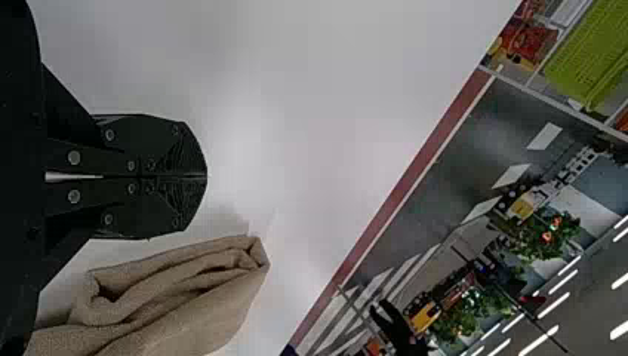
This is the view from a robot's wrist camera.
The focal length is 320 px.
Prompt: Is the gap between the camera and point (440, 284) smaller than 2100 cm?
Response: Yes

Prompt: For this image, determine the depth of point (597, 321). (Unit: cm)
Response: About 554.1 cm

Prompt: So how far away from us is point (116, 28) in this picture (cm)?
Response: About 16.8 cm

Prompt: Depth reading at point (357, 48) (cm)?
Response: About 28.8 cm

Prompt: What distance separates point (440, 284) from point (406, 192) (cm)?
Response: About 665.4 cm

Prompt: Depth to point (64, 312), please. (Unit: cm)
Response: About 27.5 cm

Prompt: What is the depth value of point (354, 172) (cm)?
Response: About 43.3 cm

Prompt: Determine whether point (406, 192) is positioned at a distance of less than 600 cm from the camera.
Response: Yes

